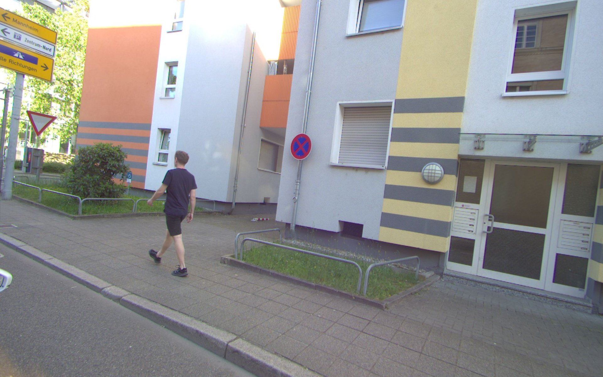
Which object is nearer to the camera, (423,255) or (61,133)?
(423,255)

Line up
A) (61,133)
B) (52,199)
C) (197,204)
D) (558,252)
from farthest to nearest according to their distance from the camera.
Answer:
1. (61,133)
2. (52,199)
3. (558,252)
4. (197,204)

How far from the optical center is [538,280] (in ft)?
17.6

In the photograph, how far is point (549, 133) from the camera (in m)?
5.06

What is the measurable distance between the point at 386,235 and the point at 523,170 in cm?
310

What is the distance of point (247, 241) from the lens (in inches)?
295

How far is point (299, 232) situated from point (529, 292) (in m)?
4.51

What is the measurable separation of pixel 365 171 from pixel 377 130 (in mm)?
949

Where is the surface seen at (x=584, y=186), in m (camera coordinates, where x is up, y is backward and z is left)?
(0.17, -5.09, -4.62)

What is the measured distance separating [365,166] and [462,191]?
78.2 inches

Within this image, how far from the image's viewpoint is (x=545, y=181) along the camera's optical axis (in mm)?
6666

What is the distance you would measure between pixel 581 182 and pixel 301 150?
5.12 m

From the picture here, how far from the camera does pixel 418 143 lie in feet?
19.7

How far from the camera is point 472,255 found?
5791 millimetres

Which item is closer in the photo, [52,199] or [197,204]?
[197,204]

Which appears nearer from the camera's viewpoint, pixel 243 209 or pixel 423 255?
pixel 423 255

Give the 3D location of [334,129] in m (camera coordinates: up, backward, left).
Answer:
(1.45, -6.91, -0.70)

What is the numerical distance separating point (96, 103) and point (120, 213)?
954cm

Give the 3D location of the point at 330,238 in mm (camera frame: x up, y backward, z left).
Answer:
(-916, -7048, -636)

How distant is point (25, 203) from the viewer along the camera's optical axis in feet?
30.5

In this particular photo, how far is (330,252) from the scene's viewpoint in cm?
672

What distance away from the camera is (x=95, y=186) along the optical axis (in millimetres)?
9300

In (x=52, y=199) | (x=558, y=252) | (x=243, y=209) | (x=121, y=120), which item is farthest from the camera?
(x=121, y=120)
